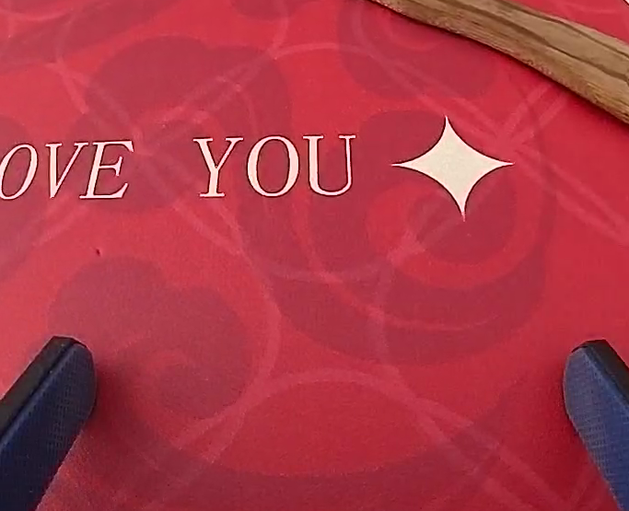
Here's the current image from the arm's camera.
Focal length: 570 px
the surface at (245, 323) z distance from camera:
123 millimetres
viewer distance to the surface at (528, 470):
107 millimetres
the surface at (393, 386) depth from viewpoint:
117 millimetres
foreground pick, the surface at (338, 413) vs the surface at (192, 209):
The surface at (338, 413)
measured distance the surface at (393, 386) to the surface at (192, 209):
63 millimetres
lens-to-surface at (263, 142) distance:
144 millimetres
